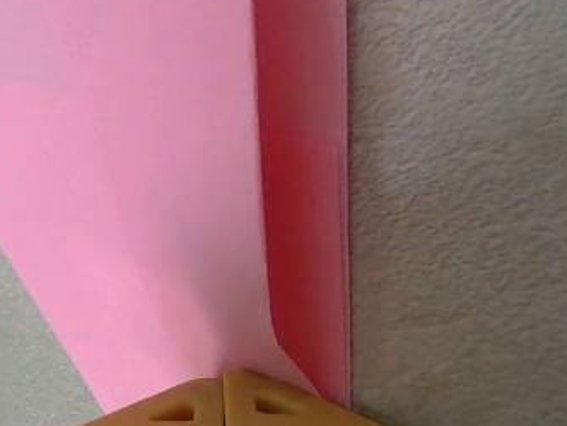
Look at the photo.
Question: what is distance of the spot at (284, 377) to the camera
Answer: 0.087 meters

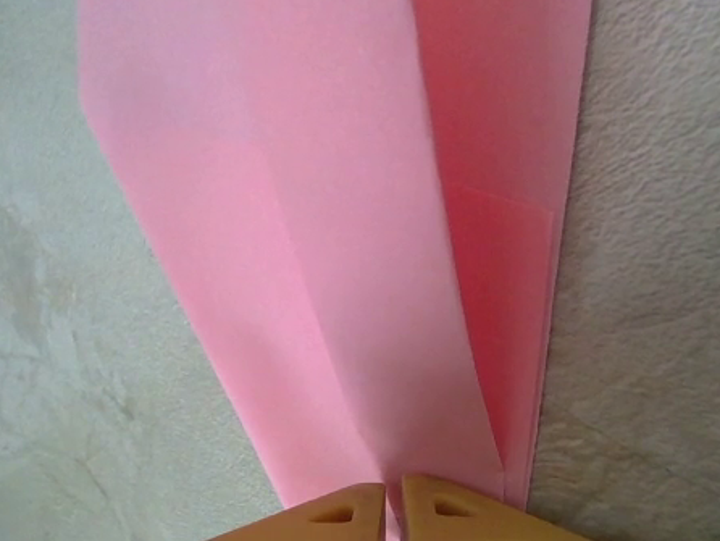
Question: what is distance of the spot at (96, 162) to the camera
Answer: 0.138 meters

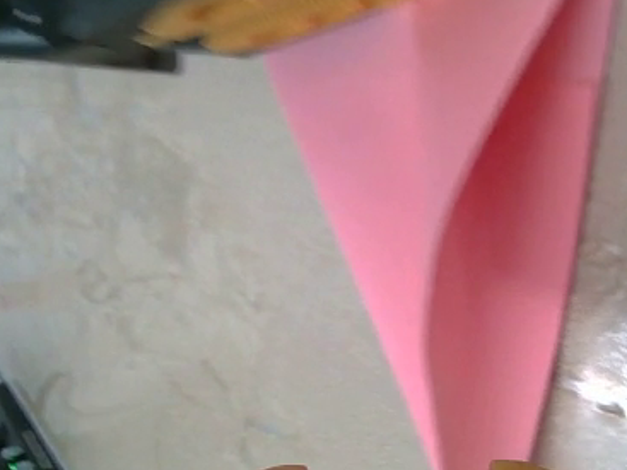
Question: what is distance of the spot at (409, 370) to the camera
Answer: 0.156 meters

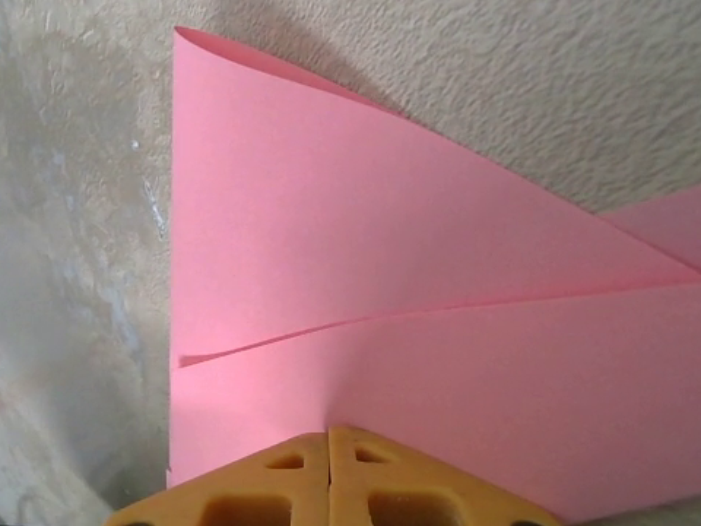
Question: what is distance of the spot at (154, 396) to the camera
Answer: 0.139 meters

